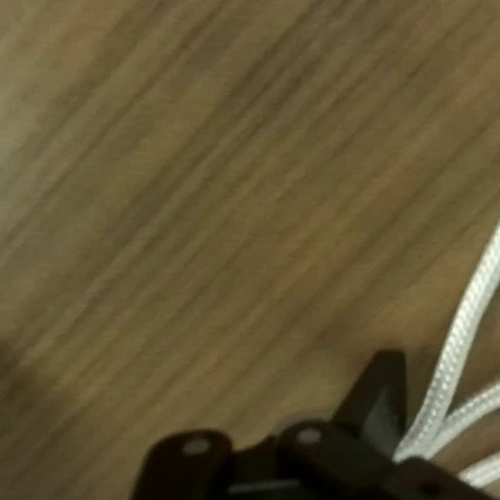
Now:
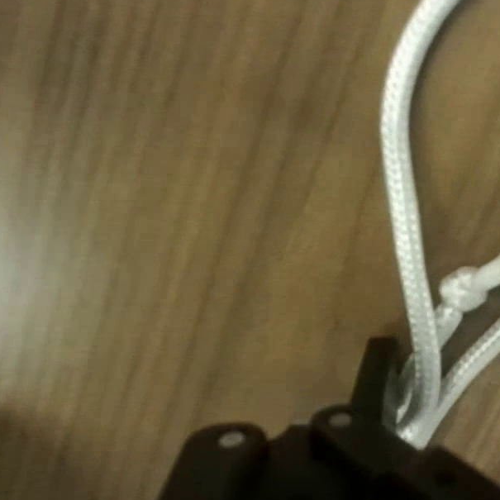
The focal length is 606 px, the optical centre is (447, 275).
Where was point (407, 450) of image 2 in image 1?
on the gripper
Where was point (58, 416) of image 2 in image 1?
[76, 395]
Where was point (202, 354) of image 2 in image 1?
[250, 384]
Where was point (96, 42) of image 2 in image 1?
[304, 75]
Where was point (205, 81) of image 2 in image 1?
[382, 145]
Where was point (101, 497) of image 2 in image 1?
[73, 490]
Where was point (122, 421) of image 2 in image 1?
[138, 421]
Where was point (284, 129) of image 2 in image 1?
[428, 212]
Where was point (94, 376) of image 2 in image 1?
[135, 369]
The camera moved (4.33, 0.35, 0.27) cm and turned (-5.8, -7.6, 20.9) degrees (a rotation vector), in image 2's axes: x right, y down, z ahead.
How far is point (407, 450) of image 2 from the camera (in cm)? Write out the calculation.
Same point in image 1: it moves with the camera, so can't triangulate
Depth by eye ≈ 10.0 cm
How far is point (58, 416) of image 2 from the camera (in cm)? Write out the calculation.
Same point in image 1: (76, 395)
Lens distortion: small
With the camera's turn undone = (76, 395) rotated by (5.8, 7.6, -20.9) degrees = (234, 428)
Parallax in x = 234 − 58 = 176 px
Pixels from centre = 234 − 447 = -213 px
Depth = (focal length × move right − pixels from centre × move ahead) ÷ parallax = (606 × 4.33 − (-213) × 0.27) ÷ 176 = (2623.98 − (-57.51)) ÷ 176 = 2681.49 ÷ 176 = 15.2 cm
